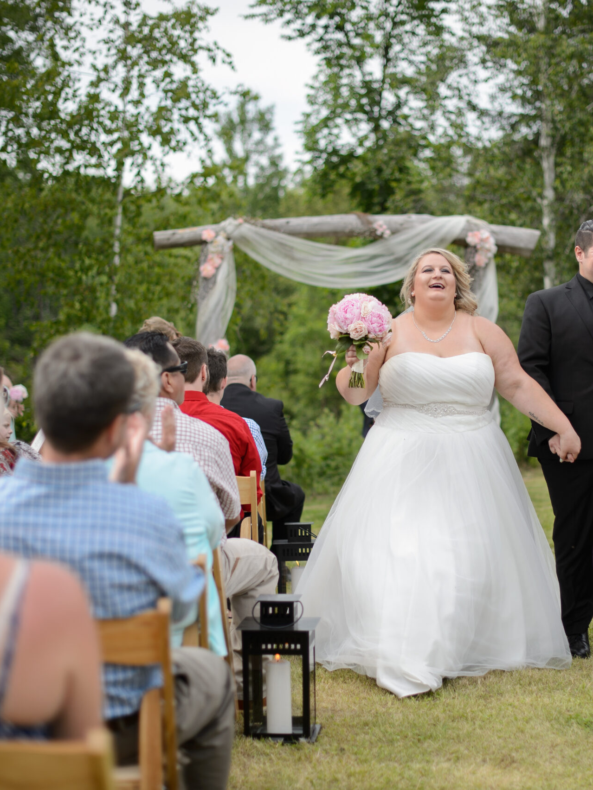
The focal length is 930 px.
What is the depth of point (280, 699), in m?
3.781
